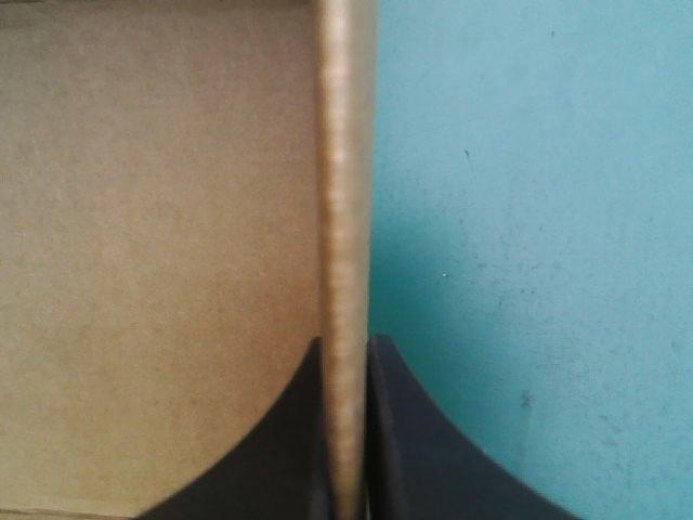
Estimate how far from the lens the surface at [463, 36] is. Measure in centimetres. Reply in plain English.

Along the camera's viewing axis, the surface at [463, 36] is 34 cm out.

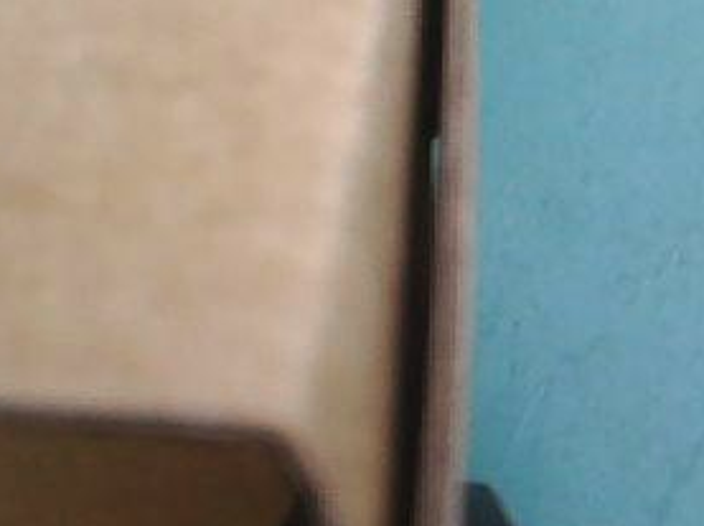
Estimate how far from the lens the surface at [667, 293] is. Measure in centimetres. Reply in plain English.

Along the camera's viewing axis, the surface at [667, 293] is 33 cm out.

